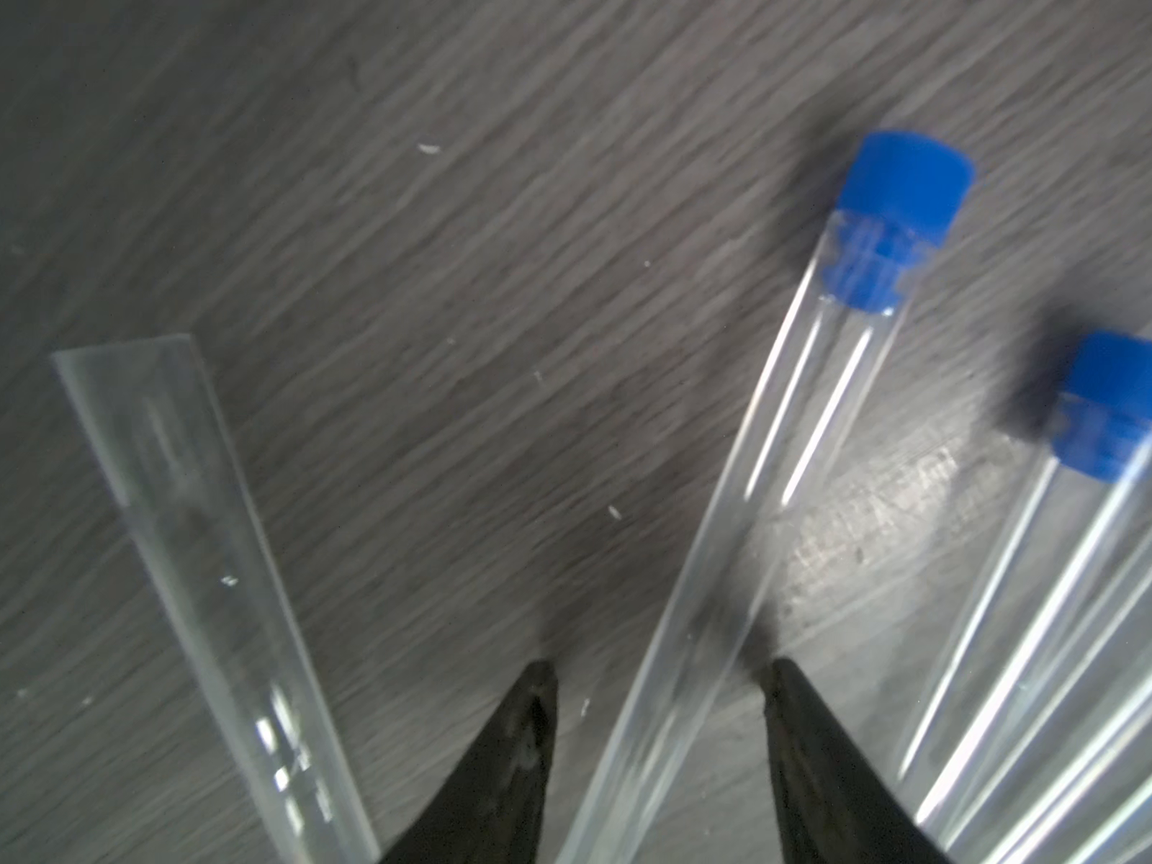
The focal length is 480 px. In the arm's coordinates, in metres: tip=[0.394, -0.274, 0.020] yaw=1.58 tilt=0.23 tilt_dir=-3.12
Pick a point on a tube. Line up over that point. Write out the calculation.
Tube: pixel (142, 397)
Going straight down, the gripper lands at: (643, 681)
Gap right in the picture ≈ -0.087 m
Gap up in the picture ≈ 0.056 m
Picture right, in the arm's axes = (cos(yaw), sin(yaw)) = (cos(1.58), sin(1.58)) = (-0.009, 1.000)
Picture up, in the arm's axes = (-sin(yaw), cos(yaw)) = (-1.000, -0.009)
Move = gap right × picture right + gap up × picture up = -0.087 × (-0.009, 1.000) + 0.056 × (-1.000, -0.009) = (-0.055, -0.088) m
New position = tip + move = (0.394, -0.274) + (-0.055, -0.088) = (0.339, -0.362) m
Length of the move = √((-0.055)² + (-0.088)²) = 0.104 m
Lined up to begin with (within 0.02 m)? 0.104 ≥ 0.02, so no
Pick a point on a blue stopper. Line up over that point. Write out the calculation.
Blue stopper: pixel (1135, 385)
Going straight down, the gripper lands at: (643, 681)
Gap right in the picture ≈ 0.075 m
Gap up in the picture ≈ 0.059 m
Picture right, in the arm's axes = (cos(yaw), sin(yaw)) = (cos(1.58), sin(1.58)) = (-0.009, 1.000)
Picture up, in the arm's axes = (-sin(yaw), cos(yaw)) = (-1.000, -0.009)
Move = gap right × picture right + gap up × picture up = 0.075 × (-0.009, 1.000) + 0.059 × (-1.000, -0.009) = (-0.060, 0.074) m
New position = tip + move = (0.394, -0.274) + (-0.060, 0.074) = (0.334, -0.200) m
Length of the move = √((-0.060)² + 0.074²) = 0.095 m
Lined up to begin with (within 0.02 m)? 0.095 ≥ 0.02, so no
